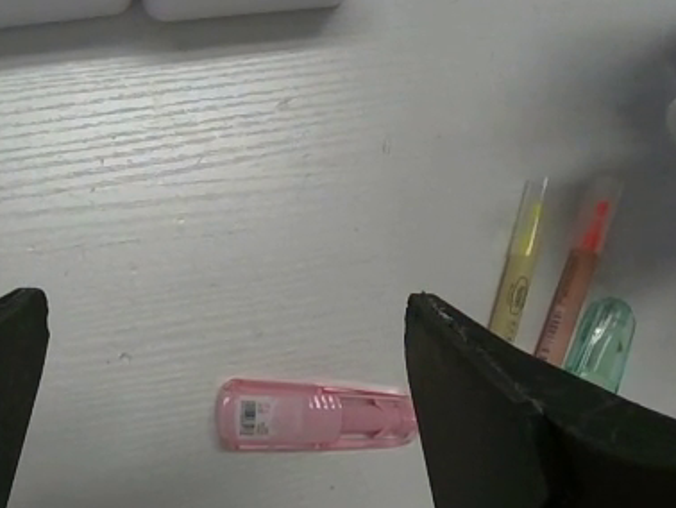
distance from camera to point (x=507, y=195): 33.1 cm
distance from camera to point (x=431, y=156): 32.0 cm
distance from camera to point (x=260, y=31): 29.6 cm
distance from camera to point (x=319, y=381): 29.6 cm
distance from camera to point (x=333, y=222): 30.2 cm
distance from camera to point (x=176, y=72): 28.2 cm
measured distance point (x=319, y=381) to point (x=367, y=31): 15.4 cm
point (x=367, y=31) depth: 31.3 cm
